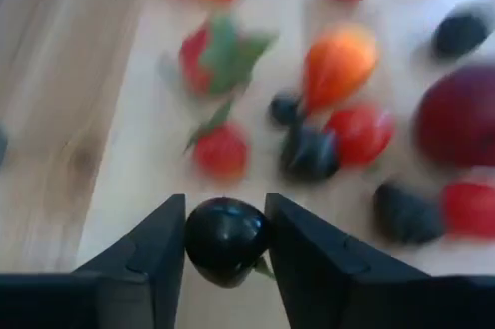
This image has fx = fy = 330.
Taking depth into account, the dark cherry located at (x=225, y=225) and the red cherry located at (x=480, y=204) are one hundred six millimetres apart.
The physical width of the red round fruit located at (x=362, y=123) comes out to twenty-seven millimetres.
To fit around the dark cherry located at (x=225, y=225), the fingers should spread twenty-three millimetres.
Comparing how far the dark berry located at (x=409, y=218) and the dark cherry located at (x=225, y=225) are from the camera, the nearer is the dark cherry.
